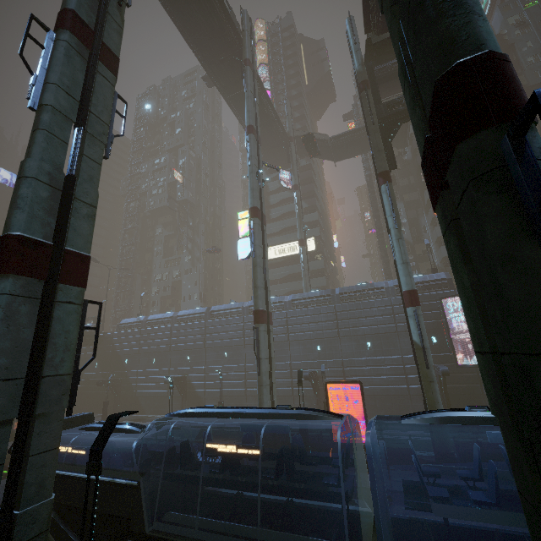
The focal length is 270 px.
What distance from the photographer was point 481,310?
150 inches

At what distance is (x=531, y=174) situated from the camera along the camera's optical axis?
2.73 metres

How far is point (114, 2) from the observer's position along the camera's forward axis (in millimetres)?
11969

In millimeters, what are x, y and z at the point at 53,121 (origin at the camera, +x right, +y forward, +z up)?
(-6876, 8578, 4731)

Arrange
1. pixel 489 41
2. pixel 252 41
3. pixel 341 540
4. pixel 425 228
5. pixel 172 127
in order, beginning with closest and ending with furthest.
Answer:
pixel 489 41 → pixel 341 540 → pixel 252 41 → pixel 425 228 → pixel 172 127

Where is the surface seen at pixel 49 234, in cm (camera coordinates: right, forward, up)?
(-642, 786, 104)

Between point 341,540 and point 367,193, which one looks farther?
point 367,193

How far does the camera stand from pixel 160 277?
205 ft

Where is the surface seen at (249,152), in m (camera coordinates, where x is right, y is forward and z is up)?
(-1.93, 25.17, 10.97)

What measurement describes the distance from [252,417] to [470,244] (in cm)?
776

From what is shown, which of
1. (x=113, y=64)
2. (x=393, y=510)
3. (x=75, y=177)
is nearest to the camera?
(x=75, y=177)

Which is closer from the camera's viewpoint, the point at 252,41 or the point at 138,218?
the point at 252,41

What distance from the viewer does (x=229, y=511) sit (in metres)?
9.56

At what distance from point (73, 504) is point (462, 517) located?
450 inches

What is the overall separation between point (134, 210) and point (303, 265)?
52.3m

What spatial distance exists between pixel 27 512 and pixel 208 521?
4343 mm

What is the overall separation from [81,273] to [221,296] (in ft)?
186

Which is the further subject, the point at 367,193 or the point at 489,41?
the point at 367,193

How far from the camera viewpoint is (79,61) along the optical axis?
385 inches

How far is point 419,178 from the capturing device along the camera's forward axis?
42.2m

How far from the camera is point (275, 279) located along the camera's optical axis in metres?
48.1

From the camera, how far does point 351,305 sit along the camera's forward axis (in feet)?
100

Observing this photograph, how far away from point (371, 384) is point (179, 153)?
213 feet
